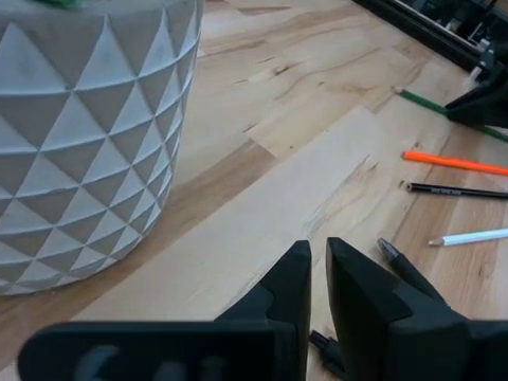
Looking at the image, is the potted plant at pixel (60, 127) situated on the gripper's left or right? Left
